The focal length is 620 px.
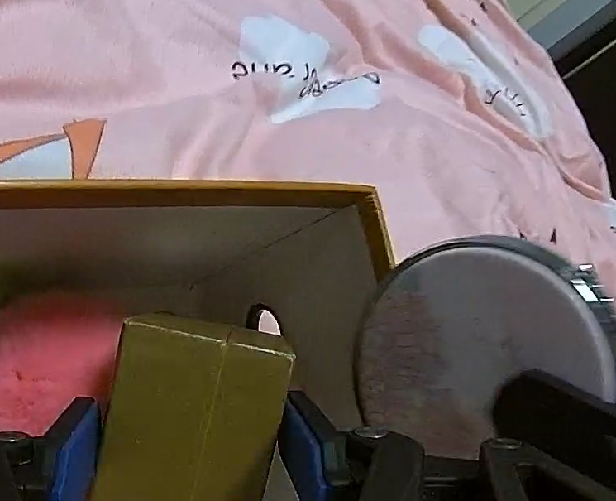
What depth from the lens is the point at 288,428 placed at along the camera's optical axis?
129 millimetres

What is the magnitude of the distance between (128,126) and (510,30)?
2.127ft

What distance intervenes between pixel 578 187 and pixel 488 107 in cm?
16.0

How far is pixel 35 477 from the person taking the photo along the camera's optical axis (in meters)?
0.091

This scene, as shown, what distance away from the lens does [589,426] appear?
0.118 metres

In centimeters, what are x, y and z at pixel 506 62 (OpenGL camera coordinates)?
(24.7, 22.4, -70.2)

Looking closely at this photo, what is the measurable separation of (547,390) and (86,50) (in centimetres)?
28.3

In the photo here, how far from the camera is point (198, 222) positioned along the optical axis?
0.170 meters

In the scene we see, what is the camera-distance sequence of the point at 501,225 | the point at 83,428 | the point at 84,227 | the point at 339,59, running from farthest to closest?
the point at 339,59 → the point at 501,225 → the point at 84,227 → the point at 83,428

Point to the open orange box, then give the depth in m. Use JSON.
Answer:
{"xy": [372, 223], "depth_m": 0.181}

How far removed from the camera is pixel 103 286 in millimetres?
208

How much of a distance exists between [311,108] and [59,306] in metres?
0.291

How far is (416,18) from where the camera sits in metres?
0.654

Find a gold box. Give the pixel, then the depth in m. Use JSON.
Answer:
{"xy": [192, 438], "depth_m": 0.126}

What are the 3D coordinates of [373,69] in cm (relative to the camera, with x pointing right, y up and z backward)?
(6.4, 16.6, -55.3)

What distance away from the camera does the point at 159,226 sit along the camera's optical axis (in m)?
0.165

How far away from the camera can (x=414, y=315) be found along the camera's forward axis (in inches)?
5.75

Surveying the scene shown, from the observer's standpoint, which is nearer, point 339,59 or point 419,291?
point 419,291

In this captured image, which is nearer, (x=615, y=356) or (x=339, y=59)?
(x=615, y=356)
